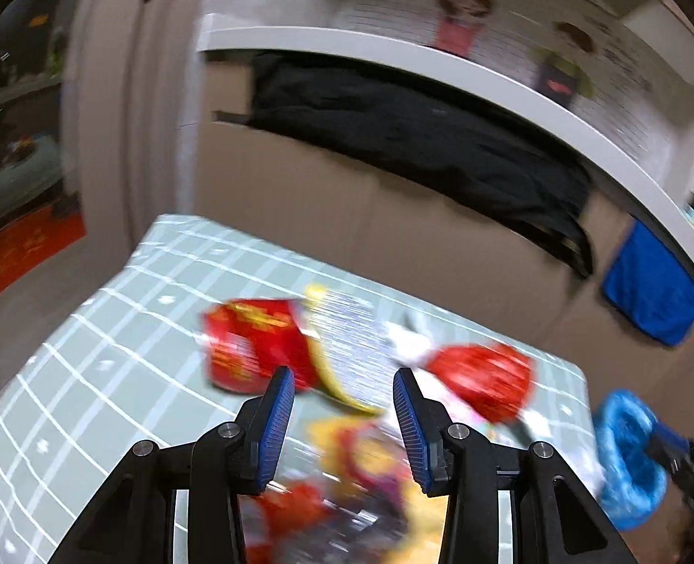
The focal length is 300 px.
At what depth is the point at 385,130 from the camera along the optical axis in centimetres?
45.3

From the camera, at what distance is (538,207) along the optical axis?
413mm

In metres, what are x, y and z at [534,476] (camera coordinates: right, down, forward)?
(0.049, 0.050, 0.053)

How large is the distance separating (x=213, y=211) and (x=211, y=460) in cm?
76.6

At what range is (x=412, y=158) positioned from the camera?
45.3 cm

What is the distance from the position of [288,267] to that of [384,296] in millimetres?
119

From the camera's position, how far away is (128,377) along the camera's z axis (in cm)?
18.7

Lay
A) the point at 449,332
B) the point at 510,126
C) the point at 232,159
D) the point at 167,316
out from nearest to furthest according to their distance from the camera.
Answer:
the point at 167,316, the point at 449,332, the point at 510,126, the point at 232,159

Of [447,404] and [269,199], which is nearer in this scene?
[447,404]

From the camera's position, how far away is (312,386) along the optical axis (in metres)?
0.21

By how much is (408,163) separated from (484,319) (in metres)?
0.34

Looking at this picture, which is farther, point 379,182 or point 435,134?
point 379,182

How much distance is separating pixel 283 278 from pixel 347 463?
21.4cm

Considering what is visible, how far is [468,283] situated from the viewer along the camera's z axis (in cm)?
53.8

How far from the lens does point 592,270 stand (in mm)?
402

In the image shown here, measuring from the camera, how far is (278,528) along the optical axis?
0.13 meters

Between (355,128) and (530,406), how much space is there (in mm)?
496

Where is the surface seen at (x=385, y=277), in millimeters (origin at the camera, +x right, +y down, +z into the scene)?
(80, -10, 608)

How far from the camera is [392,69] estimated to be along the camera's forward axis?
402mm

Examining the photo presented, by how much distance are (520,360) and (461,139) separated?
0.36 meters

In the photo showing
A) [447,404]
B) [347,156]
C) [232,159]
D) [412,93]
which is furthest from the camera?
[232,159]

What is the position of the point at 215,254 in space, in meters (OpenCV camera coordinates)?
(-0.162, -0.036, 0.339)

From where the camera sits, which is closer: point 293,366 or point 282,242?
point 293,366
